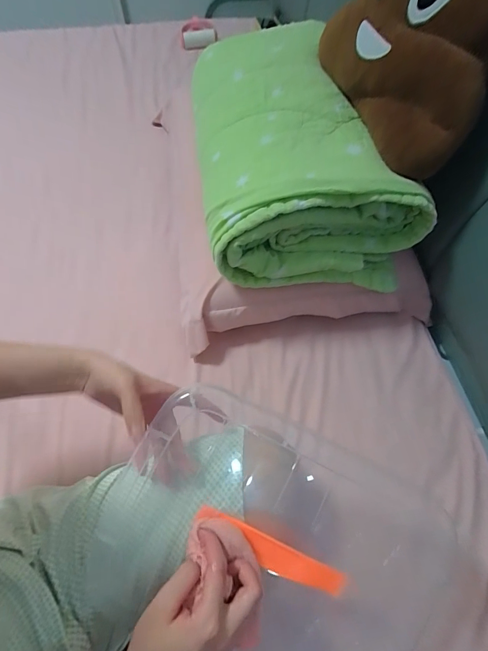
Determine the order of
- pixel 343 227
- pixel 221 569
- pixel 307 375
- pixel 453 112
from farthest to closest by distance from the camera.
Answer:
pixel 307 375 → pixel 343 227 → pixel 453 112 → pixel 221 569

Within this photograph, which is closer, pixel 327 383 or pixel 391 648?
pixel 391 648

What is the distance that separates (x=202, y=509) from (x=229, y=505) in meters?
0.028

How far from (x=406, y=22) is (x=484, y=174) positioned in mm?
210

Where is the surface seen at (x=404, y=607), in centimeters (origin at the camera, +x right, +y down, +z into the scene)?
(18.1, 31.9, 38.4)

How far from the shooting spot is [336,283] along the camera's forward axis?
0.533m

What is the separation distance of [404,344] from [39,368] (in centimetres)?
53.6

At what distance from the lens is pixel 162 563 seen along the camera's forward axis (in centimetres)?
33.4

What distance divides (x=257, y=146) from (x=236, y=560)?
50.3 centimetres

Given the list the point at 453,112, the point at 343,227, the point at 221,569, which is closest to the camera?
the point at 221,569

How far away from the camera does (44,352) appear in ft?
1.158

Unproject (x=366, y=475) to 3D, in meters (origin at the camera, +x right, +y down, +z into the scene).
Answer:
(0.170, 0.209, 0.472)

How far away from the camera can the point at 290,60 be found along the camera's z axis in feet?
1.939

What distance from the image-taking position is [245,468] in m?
0.357

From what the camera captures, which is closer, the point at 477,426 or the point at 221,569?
the point at 221,569

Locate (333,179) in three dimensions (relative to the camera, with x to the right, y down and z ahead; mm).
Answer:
(111, -180, 421)

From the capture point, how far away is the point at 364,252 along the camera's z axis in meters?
0.507

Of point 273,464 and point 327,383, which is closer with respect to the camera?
point 273,464

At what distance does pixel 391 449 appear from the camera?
0.494 m

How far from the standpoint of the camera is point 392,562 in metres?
0.415

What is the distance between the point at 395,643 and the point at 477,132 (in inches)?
23.82

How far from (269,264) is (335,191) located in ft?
0.431

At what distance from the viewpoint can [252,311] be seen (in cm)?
54.6
